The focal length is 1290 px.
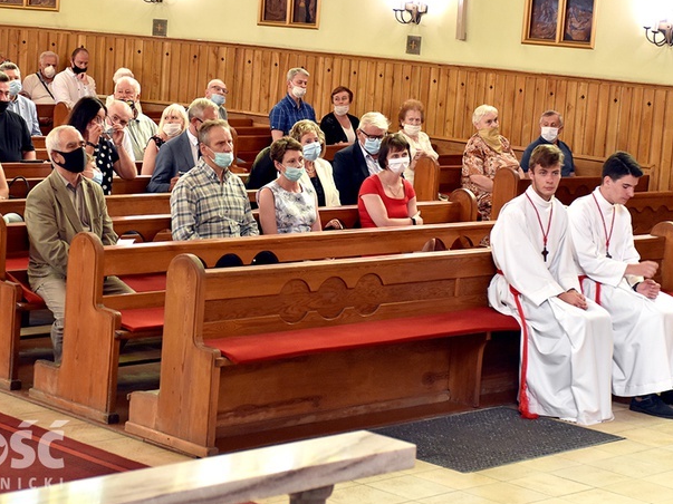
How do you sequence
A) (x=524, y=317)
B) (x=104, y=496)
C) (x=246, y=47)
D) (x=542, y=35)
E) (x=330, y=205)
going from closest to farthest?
(x=104, y=496) < (x=524, y=317) < (x=330, y=205) < (x=542, y=35) < (x=246, y=47)

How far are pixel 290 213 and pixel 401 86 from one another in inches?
249

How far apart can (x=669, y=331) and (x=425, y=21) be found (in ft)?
21.9

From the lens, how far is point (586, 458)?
6.10 metres

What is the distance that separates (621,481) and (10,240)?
3295mm

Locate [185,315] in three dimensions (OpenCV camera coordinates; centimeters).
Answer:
(-67, 28, 569)

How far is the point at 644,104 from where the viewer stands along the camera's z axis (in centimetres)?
1151

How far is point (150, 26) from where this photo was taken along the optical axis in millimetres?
15424

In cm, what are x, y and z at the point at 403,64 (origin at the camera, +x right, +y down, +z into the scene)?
(69, -194, 1329)

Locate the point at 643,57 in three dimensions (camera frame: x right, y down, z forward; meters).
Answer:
(2.74, -1.74, 11.50)

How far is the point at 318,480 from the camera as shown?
2821mm

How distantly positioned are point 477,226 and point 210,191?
1.67 m

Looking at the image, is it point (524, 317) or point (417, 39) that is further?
point (417, 39)

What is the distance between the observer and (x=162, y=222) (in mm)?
7287

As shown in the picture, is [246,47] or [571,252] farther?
[246,47]

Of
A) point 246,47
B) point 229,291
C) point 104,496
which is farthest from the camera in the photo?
point 246,47

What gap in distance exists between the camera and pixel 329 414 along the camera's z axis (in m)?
6.40

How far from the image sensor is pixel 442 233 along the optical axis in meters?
7.45

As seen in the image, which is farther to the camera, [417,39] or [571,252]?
[417,39]

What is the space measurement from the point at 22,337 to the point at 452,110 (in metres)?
6.73

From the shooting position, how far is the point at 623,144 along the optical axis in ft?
38.4

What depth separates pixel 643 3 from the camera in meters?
11.5

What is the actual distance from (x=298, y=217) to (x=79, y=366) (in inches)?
67.3
